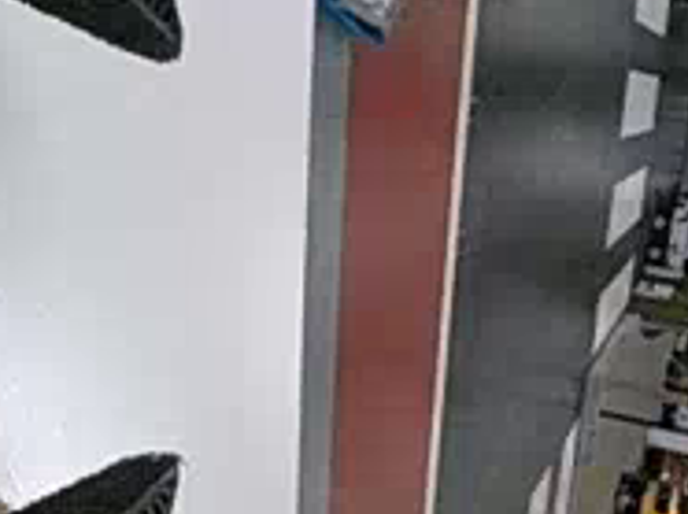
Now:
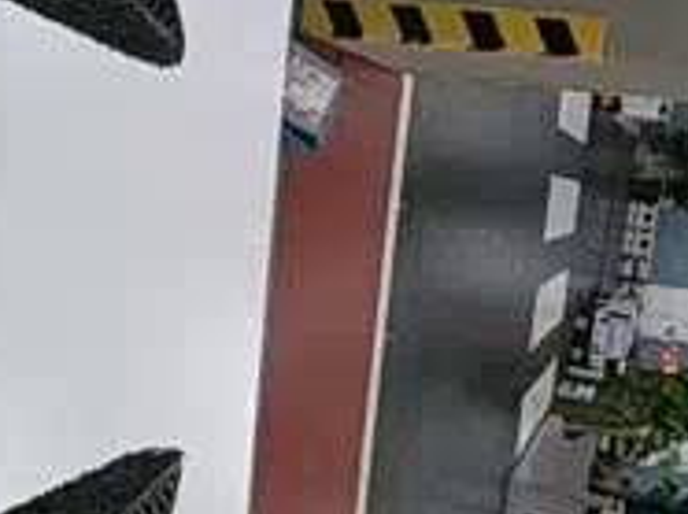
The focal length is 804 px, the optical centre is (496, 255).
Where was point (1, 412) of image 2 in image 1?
[39, 254]
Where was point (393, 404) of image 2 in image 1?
[469, 301]
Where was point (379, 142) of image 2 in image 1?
[448, 36]
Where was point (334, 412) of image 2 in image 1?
[411, 307]
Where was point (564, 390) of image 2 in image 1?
[641, 289]
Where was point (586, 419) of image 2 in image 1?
[664, 318]
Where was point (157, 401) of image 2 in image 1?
[199, 257]
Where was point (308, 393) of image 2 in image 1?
[385, 289]
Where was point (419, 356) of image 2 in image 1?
[494, 254]
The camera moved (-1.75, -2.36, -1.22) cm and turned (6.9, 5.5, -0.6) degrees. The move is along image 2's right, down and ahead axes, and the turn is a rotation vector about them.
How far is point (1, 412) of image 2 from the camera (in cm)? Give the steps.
Match in image 1: (39, 254)
Lens distortion: small
Without the rotation = (39, 254) rotated by (-6.9, -5.5, 0.6) degrees = (-74, 349)
Disparity in x = -74 - 1 = -75 px
Pixels from centre = -74 - 496 = -570 px
Depth = (focal length * move right - pixels from centre * move ahead) / disparity = (804 * (-1.75) - (-570) * (-1.22)) / (-75) = (-1407 - 695.4) / (-75) = -2102.4 / (-75) = 28.0 cm
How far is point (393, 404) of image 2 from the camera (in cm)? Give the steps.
Match in image 1: (469, 301)
Lens distortion: small
Without the rotation = (469, 301) rotated by (-6.9, -5.5, 0.6) degrees = (389, 399)
Disparity in y = 399 - 404 = -5 px, too small to triangulate
Depth by eye ≈ 344.8 cm
